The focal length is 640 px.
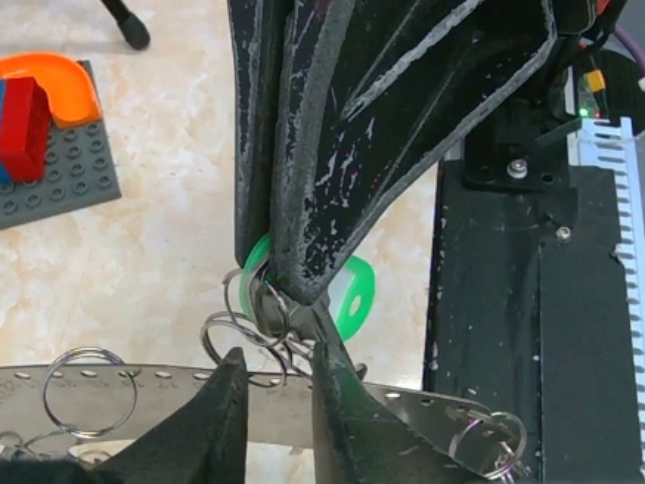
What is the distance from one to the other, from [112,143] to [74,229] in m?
0.07

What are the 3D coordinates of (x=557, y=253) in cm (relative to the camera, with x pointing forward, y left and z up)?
(40.9, -14.6, -0.7)

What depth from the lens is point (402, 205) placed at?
432 mm

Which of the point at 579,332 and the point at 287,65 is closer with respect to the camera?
the point at 287,65

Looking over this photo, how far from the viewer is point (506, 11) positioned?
13.8 centimetres

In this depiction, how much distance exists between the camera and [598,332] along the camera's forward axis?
0.38m

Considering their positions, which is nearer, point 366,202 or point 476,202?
point 366,202

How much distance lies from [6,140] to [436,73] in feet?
1.13

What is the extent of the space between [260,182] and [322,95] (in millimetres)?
22

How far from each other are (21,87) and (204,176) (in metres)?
0.13

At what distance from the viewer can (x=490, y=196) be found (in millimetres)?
433

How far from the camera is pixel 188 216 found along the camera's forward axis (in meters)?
0.42

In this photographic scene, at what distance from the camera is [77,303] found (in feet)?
1.27

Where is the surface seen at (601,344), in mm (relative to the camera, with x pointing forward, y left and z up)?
(379, -162, -60)

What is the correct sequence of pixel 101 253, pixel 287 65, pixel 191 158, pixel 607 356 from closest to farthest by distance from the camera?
1. pixel 287 65
2. pixel 607 356
3. pixel 101 253
4. pixel 191 158

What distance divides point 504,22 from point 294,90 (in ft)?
0.18

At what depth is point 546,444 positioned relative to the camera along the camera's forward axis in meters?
0.35

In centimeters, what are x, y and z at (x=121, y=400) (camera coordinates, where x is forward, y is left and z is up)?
(18.8, 6.1, -4.8)

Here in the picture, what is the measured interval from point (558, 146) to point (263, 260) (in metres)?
0.37

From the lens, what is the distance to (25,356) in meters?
0.37

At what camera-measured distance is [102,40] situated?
1.658 ft

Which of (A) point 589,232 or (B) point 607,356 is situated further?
(A) point 589,232

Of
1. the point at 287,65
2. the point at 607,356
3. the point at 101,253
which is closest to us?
the point at 287,65
